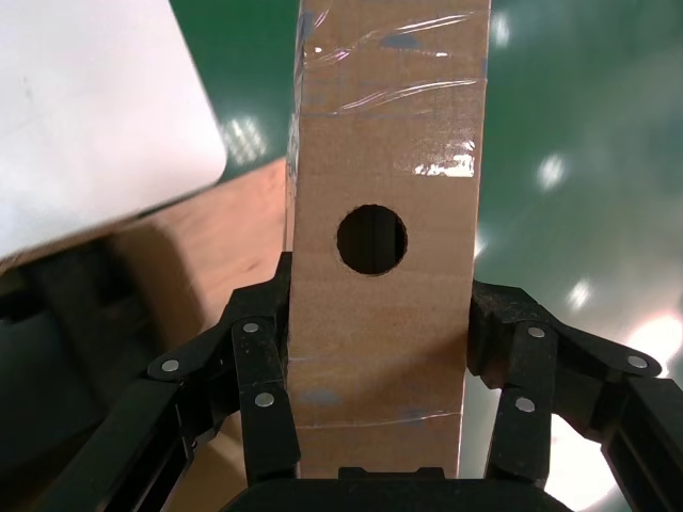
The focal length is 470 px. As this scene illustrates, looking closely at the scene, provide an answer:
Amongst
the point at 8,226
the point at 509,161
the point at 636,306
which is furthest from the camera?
the point at 636,306

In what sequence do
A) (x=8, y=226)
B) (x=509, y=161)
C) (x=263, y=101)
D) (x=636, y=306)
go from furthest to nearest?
(x=636, y=306) → (x=509, y=161) → (x=263, y=101) → (x=8, y=226)

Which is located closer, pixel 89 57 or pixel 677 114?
pixel 89 57

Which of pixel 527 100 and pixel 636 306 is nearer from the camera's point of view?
pixel 527 100

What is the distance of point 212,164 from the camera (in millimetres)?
575

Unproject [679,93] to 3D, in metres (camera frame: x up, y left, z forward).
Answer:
(0.370, -0.767, 1.058)

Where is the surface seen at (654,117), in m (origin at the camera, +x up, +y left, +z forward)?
(0.301, -0.683, 1.015)

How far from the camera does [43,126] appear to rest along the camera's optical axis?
0.486m

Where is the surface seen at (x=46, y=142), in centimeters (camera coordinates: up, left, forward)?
(12.1, 31.3, 48.8)

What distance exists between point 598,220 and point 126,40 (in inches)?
34.55

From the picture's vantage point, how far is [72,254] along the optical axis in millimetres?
513

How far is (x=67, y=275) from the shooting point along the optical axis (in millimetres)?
515

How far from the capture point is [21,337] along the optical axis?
522mm

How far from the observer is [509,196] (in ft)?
2.659

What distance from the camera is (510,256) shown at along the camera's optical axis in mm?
815

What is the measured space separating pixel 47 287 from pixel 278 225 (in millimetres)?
276

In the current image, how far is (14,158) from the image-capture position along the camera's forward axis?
47.3 centimetres

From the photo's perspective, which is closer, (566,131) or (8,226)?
(8,226)

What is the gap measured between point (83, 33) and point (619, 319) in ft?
3.473

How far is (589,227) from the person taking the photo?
0.918 meters

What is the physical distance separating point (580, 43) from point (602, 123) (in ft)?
0.526

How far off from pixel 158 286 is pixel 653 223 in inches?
40.55

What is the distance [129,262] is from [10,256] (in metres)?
0.116
